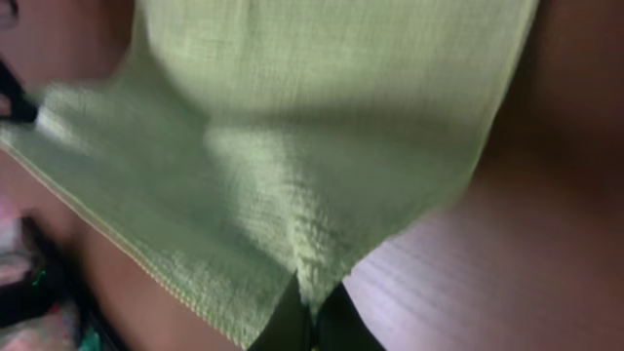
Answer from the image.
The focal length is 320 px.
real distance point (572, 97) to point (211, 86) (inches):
7.6
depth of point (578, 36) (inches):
4.3
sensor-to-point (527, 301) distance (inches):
4.9
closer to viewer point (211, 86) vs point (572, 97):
point (572, 97)
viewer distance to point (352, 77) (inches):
6.2
